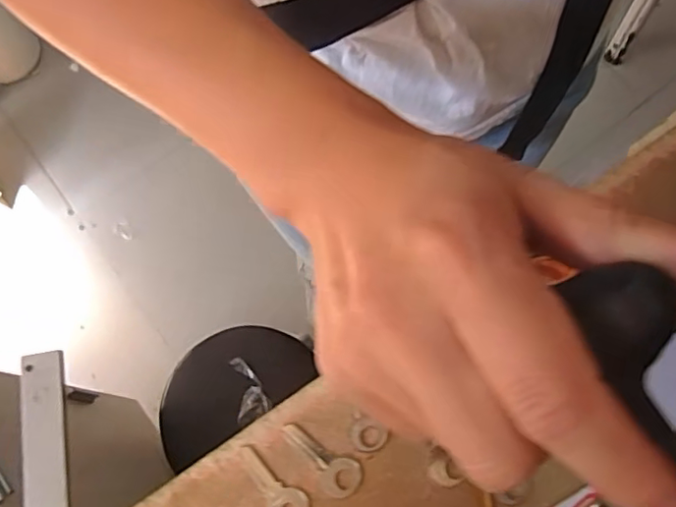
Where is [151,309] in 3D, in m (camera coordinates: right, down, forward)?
(-0.391, 0.124, 1.201)

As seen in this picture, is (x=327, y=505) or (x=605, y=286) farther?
(x=327, y=505)

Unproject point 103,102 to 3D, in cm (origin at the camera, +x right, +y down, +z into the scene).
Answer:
(-55.8, -35.4, 140.6)

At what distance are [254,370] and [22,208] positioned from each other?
29.57 inches

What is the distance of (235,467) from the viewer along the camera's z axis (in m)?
0.255

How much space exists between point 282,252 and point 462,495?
1020 mm

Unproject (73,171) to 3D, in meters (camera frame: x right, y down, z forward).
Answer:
(-0.591, -0.178, 1.307)

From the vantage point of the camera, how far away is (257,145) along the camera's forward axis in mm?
188

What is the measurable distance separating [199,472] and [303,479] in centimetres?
4.8

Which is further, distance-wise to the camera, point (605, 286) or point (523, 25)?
point (523, 25)

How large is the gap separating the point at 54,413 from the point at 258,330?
70.8cm

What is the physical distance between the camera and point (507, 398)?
11.4 cm

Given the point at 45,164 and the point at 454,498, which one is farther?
the point at 45,164

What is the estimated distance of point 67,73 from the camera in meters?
1.457

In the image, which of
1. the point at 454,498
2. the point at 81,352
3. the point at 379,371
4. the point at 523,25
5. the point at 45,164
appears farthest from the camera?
the point at 45,164

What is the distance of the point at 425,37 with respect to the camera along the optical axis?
31.1 centimetres

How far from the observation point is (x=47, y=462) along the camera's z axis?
243 millimetres

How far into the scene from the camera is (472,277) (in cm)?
11.8

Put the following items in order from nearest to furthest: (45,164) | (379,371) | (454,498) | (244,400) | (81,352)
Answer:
(379,371)
(454,498)
(244,400)
(81,352)
(45,164)

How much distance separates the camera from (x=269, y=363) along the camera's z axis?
91.4cm

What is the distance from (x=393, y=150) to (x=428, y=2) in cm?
17.7

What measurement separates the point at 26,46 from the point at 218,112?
1.498m

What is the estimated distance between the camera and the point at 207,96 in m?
0.198
